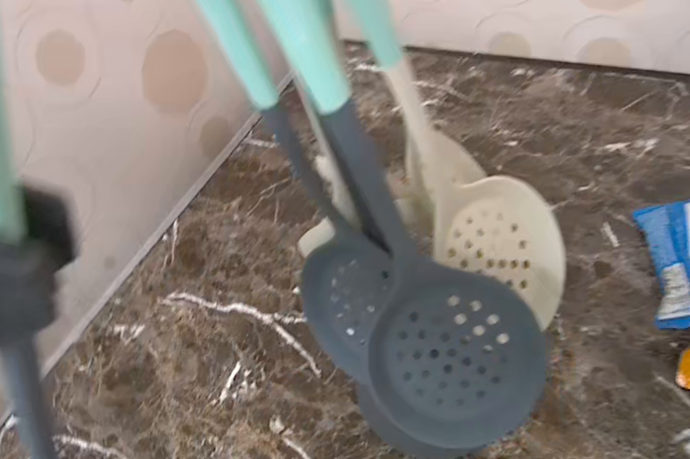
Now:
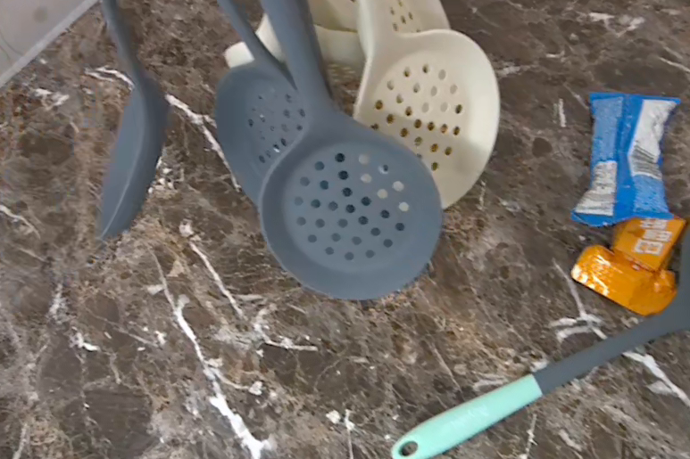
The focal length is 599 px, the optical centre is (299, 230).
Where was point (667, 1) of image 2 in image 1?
[672, 120]
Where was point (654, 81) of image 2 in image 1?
[688, 187]
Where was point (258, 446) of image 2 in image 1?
out of view
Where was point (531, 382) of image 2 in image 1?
out of view
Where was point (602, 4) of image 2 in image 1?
[614, 136]
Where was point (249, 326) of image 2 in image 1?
out of view
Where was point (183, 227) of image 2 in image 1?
[273, 424]
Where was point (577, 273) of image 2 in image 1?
[682, 379]
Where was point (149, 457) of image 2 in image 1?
out of view
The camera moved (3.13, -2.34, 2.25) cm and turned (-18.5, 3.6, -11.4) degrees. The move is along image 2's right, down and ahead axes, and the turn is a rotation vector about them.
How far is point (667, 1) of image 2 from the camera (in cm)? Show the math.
Same point in image 1: (672, 120)
Lens distortion: small, but non-square pixels can throw off triangulation
Depth by eye ≈ 51.6 cm
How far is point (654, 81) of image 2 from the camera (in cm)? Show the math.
Same point in image 1: (688, 187)
Lens distortion: small, but non-square pixels can throw off triangulation
Depth by eye ≈ 48.7 cm
